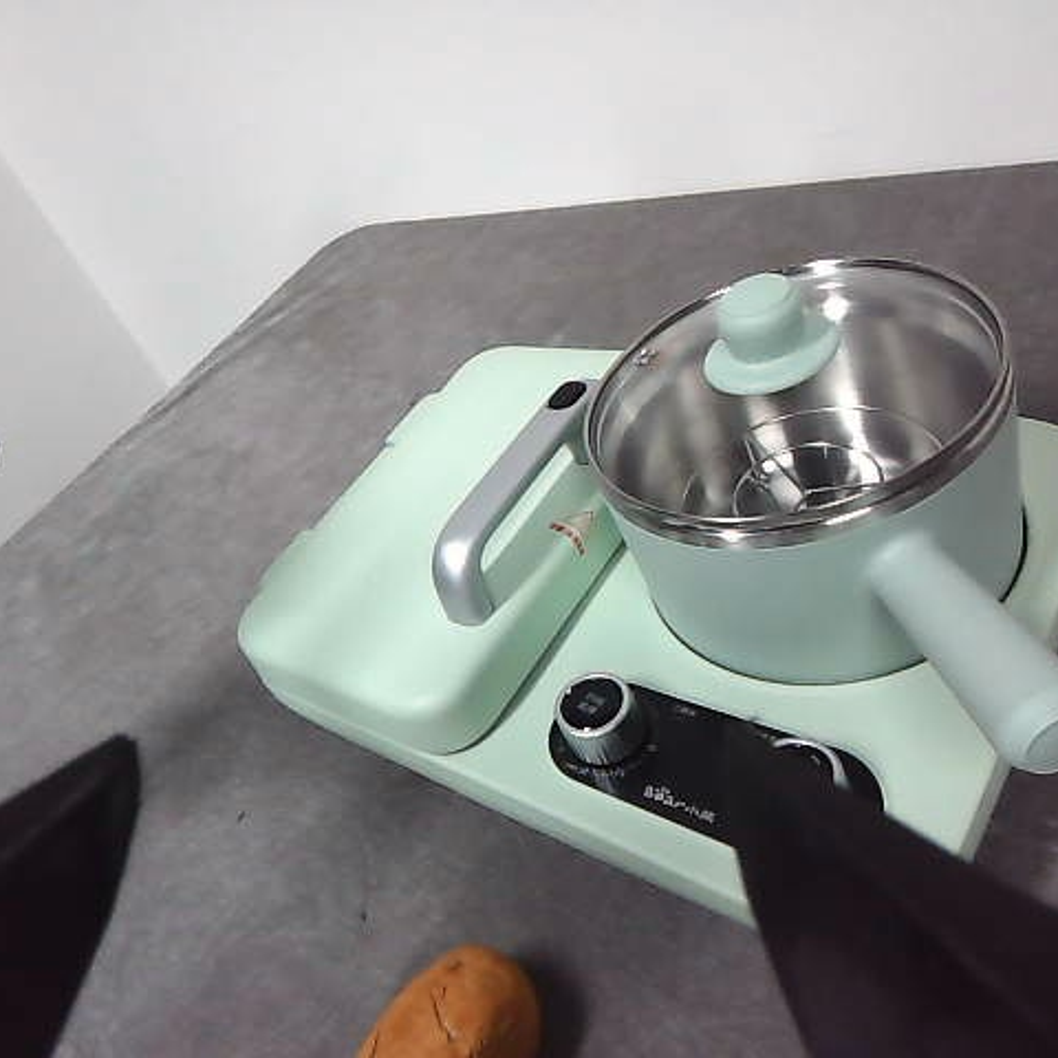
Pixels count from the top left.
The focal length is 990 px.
Between the lid at (x=812, y=397) and the knob at (x=600, y=717), which has the smaller pixel column number, counting from the image's left edge: the lid at (x=812, y=397) or the knob at (x=600, y=717)? The knob
Looking from the camera, where would a wedge on the lid at (x=812, y=397) stop it from drifting sideways into the potato at (x=472, y=1003), left or right? Left
When packing a bag, which of the lid at (x=812, y=397) or the knob at (x=600, y=717) is the bulkier item to fit in? The lid
